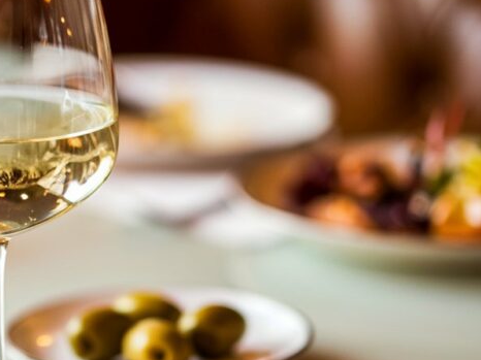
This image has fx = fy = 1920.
At what distance from the camera does the plate of olives located at x=159, y=338 appear? In centimetres, please. Leave out the unit.
76.0
